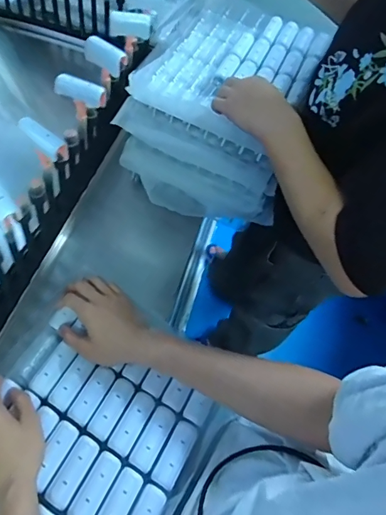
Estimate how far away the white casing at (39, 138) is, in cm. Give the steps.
Endpoints: (19, 120), (66, 157)
True size ≈ 8.4 cm
Size in the image = √((66 − 19)² + (157 − 120)²) = 60 px
Focal length ≈ 410 px
Distance from the camera = focal length × true size ÷ size in the image = 410 × 8.4 ÷ 60 = 57.4 cm
